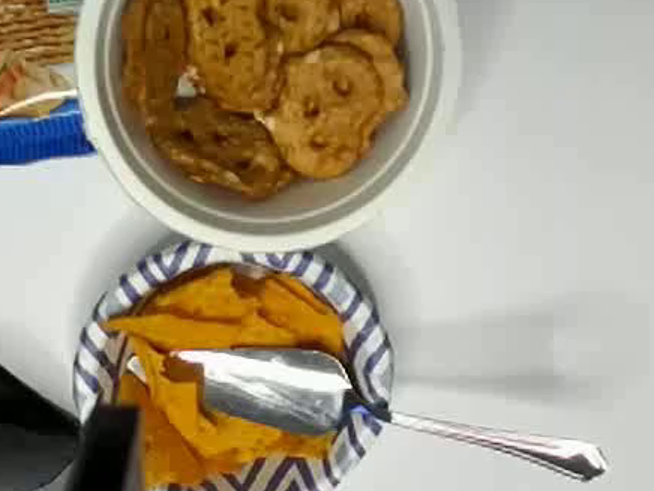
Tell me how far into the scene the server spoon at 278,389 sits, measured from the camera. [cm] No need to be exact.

It's 53 cm away.

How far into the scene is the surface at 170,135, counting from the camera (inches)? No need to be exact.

Approximately 19 in.

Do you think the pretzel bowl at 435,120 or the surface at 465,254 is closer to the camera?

The pretzel bowl at 435,120 is in front.

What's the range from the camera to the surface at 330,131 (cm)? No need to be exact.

Maybe 47 cm.

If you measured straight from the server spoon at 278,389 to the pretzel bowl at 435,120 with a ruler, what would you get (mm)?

I get 153 mm.

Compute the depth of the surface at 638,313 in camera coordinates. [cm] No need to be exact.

I'd estimate 56 cm.

